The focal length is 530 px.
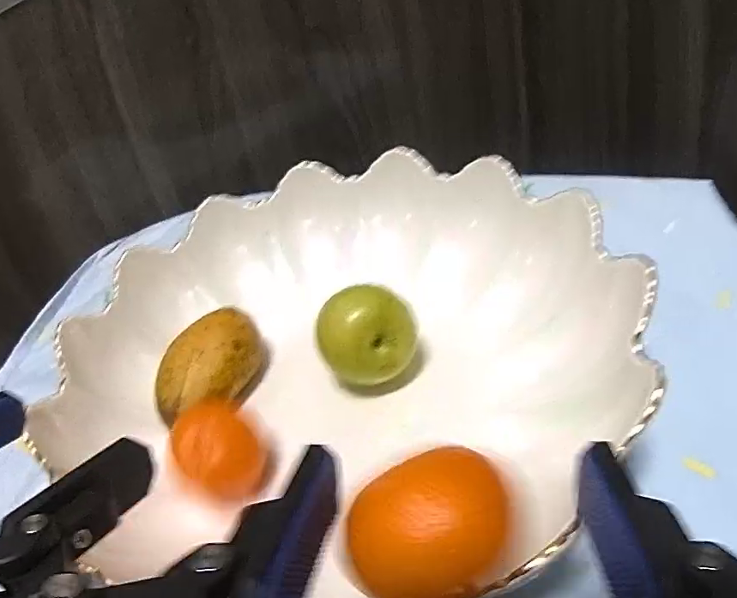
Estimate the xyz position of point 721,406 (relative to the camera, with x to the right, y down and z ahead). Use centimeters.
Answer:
(16.1, 5.0, 20.1)

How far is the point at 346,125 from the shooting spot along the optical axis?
551 mm

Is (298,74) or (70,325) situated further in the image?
(298,74)

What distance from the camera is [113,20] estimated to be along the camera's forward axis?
1.336 ft

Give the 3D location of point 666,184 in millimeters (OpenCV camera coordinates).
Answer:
(220, -89, 345)

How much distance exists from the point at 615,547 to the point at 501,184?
227 mm

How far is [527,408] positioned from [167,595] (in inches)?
7.32

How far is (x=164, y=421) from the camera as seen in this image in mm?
253

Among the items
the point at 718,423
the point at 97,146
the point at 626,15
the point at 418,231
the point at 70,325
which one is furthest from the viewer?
the point at 97,146

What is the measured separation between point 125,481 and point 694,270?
305mm

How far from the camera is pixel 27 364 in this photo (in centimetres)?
34.8

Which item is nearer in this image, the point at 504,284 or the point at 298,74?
the point at 504,284

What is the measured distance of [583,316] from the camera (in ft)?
0.724

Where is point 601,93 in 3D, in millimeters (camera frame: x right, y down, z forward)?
(225, -209, 463)

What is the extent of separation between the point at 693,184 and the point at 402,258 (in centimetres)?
23.0

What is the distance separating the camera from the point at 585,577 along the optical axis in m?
0.165

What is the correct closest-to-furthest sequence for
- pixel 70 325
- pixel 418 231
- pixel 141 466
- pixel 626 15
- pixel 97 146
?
pixel 141 466
pixel 70 325
pixel 418 231
pixel 626 15
pixel 97 146

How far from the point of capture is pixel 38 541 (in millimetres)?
89

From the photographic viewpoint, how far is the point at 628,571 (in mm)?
72

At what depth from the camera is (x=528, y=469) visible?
19.5 cm

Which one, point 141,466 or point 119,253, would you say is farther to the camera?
point 119,253

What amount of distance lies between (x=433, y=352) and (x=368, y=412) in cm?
4.8

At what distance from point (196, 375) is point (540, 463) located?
0.166 meters
